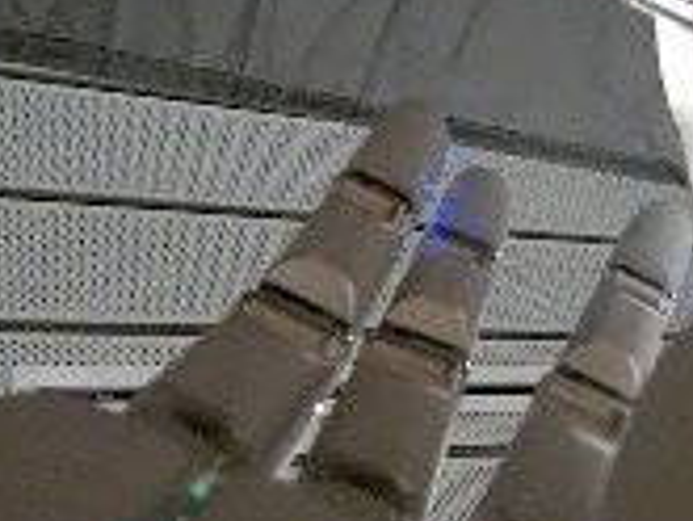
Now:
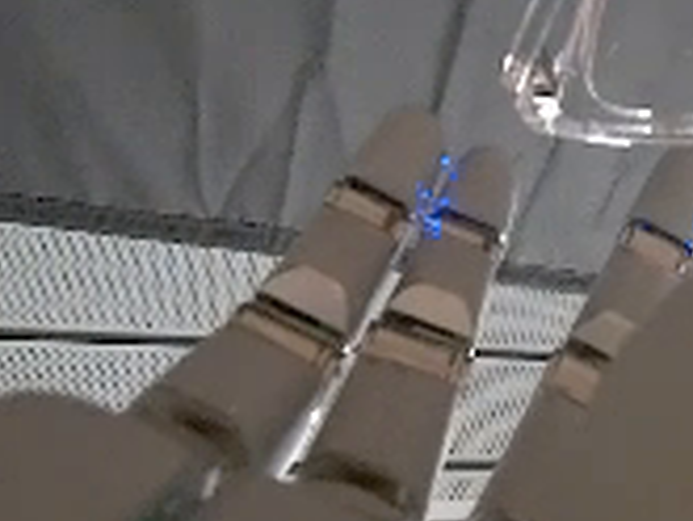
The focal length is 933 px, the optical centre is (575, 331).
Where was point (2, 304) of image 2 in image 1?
out of view
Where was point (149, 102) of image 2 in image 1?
out of view
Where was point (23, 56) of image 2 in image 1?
out of view
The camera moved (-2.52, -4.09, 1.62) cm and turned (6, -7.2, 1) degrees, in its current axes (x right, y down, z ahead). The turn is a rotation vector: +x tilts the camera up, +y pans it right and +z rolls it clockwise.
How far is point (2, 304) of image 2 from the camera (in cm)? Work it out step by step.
Match in image 1: out of view, so can't triangulate
Depth ≈ 136.1 cm
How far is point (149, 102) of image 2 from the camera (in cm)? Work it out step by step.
Match in image 1: out of view, so can't triangulate
Depth ≈ 64.4 cm
